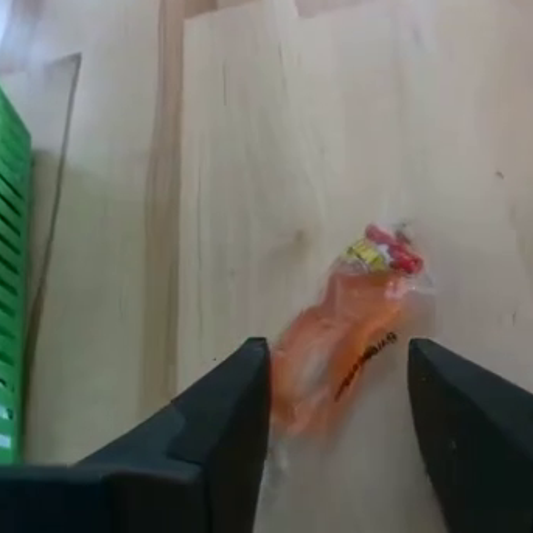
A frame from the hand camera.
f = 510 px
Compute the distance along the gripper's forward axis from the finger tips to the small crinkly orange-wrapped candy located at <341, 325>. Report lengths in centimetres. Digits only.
0.8

